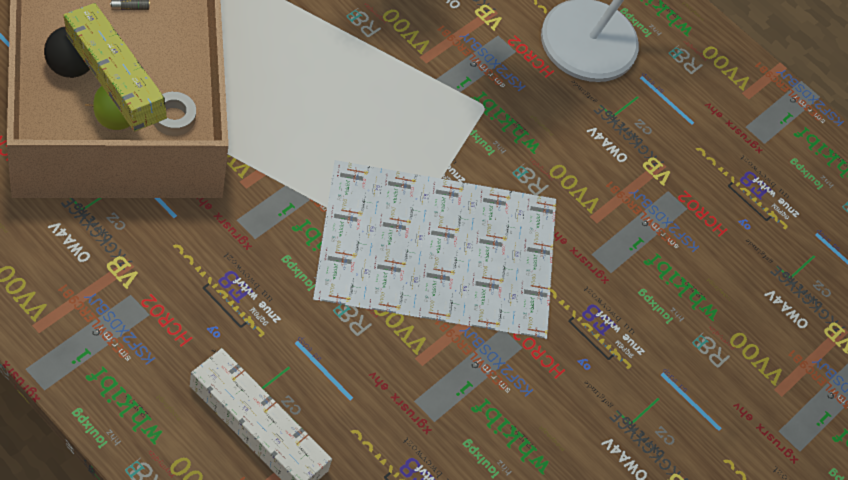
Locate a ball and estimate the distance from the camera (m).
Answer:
[63, 55], 2.071 m

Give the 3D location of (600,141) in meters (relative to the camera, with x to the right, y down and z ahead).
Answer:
(0.240, -0.134, 2.219)

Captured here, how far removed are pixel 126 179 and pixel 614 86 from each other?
0.70 metres

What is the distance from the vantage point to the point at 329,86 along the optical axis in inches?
86.17

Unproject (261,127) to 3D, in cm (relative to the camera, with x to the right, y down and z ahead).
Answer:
(-21.3, -14.7, 213.7)

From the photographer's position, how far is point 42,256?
1988 millimetres

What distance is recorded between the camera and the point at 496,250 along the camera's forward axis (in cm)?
210.2

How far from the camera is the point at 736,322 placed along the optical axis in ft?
6.92

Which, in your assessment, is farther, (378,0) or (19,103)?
(378,0)

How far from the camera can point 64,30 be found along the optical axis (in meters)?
2.08

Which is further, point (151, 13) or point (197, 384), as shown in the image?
point (151, 13)

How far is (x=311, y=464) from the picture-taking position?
1.87m

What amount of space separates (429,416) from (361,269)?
0.701 feet

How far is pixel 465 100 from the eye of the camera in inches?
87.21

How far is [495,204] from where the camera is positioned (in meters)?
2.14

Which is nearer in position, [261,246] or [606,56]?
[261,246]

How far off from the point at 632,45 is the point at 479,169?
31.1 cm

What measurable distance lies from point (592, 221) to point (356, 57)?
39.2 cm
